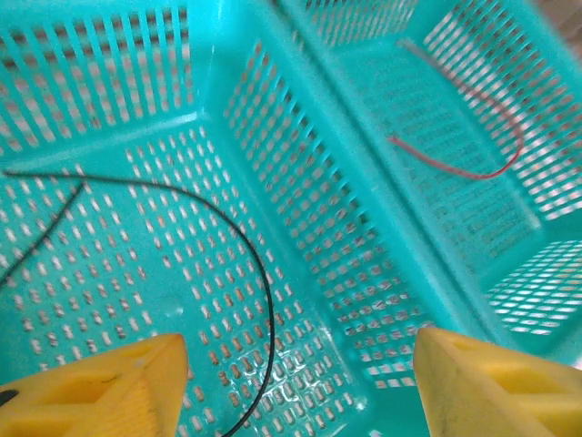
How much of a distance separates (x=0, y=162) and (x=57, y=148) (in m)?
0.035

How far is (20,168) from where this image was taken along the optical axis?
24.7cm

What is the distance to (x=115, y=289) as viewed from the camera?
24.1 cm

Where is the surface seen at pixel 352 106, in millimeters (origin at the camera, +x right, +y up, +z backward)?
(37, 71, -224)

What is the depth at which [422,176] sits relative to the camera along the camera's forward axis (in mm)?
360

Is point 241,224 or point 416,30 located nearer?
point 241,224

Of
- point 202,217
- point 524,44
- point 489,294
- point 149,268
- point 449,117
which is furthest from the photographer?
point 449,117

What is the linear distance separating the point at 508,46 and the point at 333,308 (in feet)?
1.054

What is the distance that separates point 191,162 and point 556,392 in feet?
0.900

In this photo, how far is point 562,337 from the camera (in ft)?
0.700

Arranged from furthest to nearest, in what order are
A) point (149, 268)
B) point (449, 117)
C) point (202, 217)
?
point (449, 117) > point (202, 217) > point (149, 268)

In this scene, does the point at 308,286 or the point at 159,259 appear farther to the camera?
the point at 308,286

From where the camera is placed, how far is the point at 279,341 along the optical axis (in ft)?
0.856

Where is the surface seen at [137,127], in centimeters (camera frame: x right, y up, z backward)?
(-12.5, 7.3, -28.1)

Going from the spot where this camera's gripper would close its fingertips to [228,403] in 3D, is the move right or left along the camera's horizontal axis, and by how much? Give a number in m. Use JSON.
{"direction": "left", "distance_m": 0.046}

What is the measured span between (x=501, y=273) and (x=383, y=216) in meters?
0.209

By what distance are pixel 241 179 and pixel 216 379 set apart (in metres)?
0.153

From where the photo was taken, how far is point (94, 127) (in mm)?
262

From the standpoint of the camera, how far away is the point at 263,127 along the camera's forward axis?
0.265 m

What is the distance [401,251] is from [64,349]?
0.708 feet

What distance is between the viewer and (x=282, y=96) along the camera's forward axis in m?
0.239

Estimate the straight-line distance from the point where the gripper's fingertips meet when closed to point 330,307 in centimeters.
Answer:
18.0

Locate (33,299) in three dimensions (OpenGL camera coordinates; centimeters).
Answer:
(-16.7, -5.1, -22.4)

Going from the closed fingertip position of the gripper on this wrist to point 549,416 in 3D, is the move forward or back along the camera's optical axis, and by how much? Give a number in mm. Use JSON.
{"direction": "back", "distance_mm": 34}

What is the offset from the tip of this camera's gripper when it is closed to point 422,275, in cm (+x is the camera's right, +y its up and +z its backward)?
(7.0, 0.3, -10.4)

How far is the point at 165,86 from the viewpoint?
271 millimetres

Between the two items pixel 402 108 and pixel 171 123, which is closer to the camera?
pixel 171 123
